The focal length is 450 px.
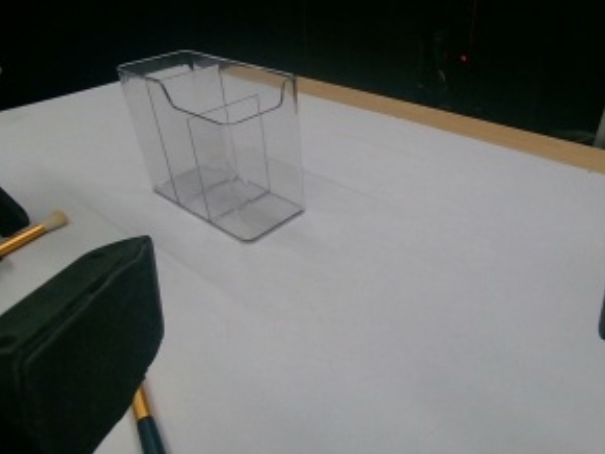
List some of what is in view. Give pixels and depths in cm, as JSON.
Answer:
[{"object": "holder", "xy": [221, 144], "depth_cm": 27.6}]

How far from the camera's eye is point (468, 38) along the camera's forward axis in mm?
1989

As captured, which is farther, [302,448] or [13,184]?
[13,184]

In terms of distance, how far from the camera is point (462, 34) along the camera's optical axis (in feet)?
6.509

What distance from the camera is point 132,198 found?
378mm

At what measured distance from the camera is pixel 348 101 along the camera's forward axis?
0.597 meters

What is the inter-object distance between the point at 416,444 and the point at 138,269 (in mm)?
156

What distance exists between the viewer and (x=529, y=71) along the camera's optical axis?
1.632m

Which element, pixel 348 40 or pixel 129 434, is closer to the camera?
pixel 129 434

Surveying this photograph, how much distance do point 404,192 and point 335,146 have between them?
10.6 cm

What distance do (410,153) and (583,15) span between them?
1.497 m

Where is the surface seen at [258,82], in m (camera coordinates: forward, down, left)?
(0.315, -0.100, 0.030)

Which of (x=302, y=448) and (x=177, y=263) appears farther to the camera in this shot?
(x=177, y=263)

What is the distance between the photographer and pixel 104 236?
335mm

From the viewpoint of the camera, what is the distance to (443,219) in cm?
32.5

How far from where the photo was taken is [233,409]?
0.210 m

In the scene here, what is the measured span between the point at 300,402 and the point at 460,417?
7.2cm

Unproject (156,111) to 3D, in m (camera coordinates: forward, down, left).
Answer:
(0.314, -0.078, 0.098)
